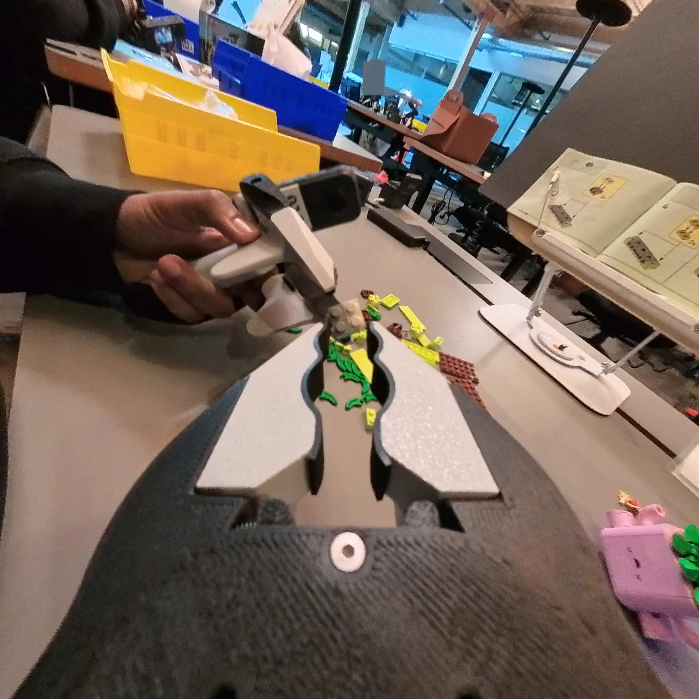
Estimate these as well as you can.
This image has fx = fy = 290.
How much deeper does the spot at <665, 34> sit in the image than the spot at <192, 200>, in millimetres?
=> 179 millimeters
